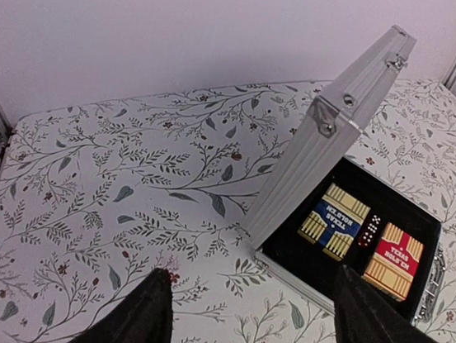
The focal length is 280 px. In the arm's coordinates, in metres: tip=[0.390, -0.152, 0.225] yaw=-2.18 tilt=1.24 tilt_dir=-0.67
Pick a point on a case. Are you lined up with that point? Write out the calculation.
Case: at (312, 163)
Where the gripper would land if lowered straight down: (222, 336)
Gap right in the image ≈ 0.041 m
Gap up in the image ≈ 0.080 m
Image right, in the arm's axes = (cos(yaw), sin(yaw)) = (cos(-2.18), sin(-2.18)) = (-0.572, -0.820)
Image up, in the arm's axes = (-sin(yaw), cos(yaw)) = (0.820, -0.572)
Move = gap right · image right + gap up · image up = 0.041 · (-0.572, -0.820) + 0.080 · (0.820, -0.572) = (0.042, -0.079) m
Target = tip + move = (0.390, -0.152) + (0.042, -0.079) = (0.432, -0.231) m
Length of the move = √(0.042² + (-0.079)²) = 0.089 m
Lined up (within 0.02 m)? 0.089 ≥ 0.02, so no
